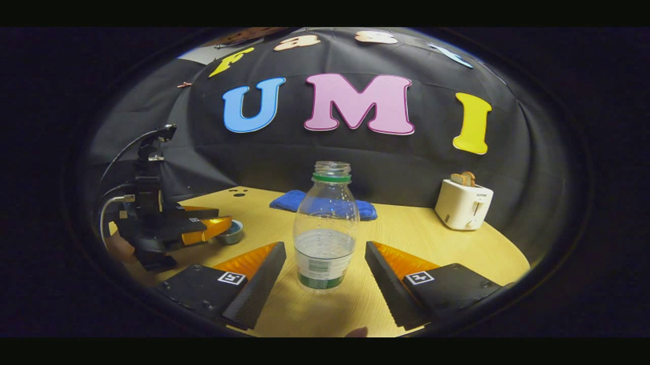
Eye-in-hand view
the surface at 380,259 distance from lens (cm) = 11.2
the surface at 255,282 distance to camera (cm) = 7.9
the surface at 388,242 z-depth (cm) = 38.0
